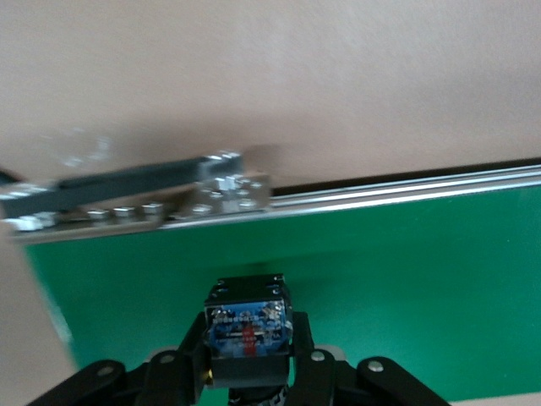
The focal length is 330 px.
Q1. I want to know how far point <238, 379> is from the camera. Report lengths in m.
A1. 0.131 meters.

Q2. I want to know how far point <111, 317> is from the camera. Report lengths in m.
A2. 0.187 meters.

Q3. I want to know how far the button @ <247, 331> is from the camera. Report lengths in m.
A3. 0.132 meters.

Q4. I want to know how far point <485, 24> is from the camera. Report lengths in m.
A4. 0.202 meters.

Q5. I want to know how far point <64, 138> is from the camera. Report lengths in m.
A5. 0.215 meters.

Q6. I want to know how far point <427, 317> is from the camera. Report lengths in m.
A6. 0.192 meters.

